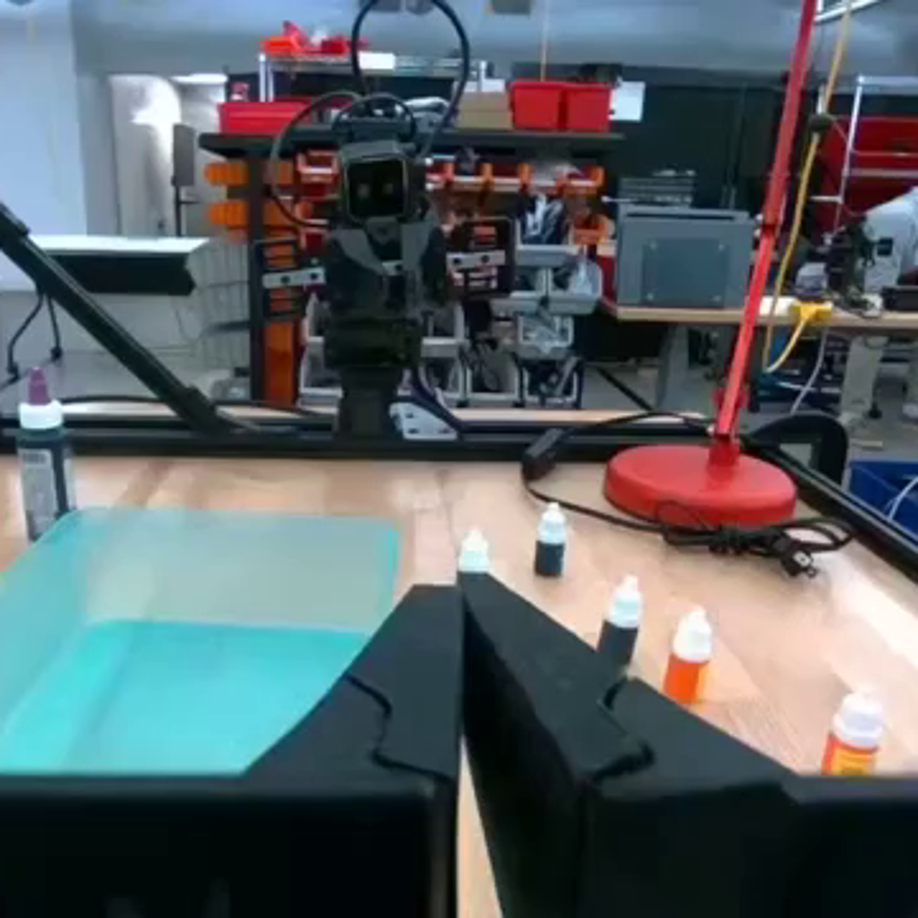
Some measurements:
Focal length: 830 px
To tow the orange bottle located at [692, 638] toward the nearer side edge of the picture, do you pull it left?
Answer:
No.
Would you disagree or agree that, from the camera's view, the orange bottle located at [692, 638] is not on the gripper's right?
Answer:
Disagree.
